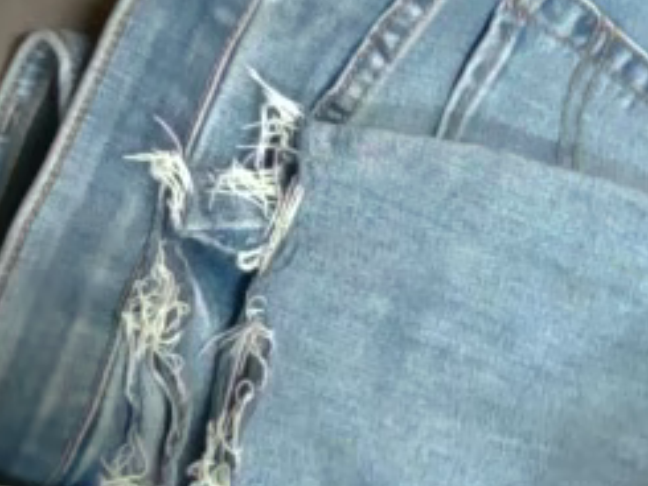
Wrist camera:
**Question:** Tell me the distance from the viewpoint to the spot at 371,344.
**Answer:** 0.26 m

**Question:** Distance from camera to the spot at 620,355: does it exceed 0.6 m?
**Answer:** Nope

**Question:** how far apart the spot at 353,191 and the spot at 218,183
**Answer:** 0.04 m

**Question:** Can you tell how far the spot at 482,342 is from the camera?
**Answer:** 0.28 m

